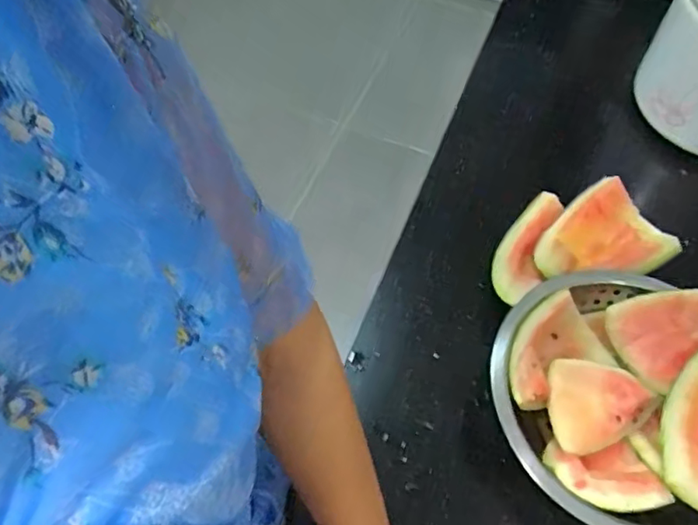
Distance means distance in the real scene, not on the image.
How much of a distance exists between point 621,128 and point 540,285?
1.300 ft

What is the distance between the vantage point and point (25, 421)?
0.164 m

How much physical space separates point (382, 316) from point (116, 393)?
18.32 inches

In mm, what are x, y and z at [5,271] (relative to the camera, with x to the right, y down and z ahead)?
(-93, 3, 157)

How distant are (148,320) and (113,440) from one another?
3.8cm

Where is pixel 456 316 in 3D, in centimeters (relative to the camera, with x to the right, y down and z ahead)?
(12.1, 6.1, 64.5)

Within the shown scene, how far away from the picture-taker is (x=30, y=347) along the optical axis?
0.529 feet

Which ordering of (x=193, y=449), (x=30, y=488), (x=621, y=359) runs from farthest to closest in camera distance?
1. (x=621, y=359)
2. (x=193, y=449)
3. (x=30, y=488)

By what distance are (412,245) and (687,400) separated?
0.997 ft

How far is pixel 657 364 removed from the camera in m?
0.570

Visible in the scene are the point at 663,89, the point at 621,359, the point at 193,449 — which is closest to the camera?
the point at 193,449

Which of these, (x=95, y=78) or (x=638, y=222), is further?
(x=638, y=222)

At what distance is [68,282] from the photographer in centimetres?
17.0

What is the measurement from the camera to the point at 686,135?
790 millimetres

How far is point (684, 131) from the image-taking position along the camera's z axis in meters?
0.793

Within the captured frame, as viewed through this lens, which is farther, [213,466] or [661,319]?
[661,319]

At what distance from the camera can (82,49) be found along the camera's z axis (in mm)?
190

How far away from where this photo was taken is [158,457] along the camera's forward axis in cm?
18.2

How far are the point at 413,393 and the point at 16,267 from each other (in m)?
0.500

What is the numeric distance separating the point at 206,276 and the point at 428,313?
0.438 metres

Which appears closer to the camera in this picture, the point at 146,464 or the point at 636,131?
the point at 146,464

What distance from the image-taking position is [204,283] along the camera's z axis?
0.232m

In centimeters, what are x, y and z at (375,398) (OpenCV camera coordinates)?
(2.9, 14.5, 60.9)
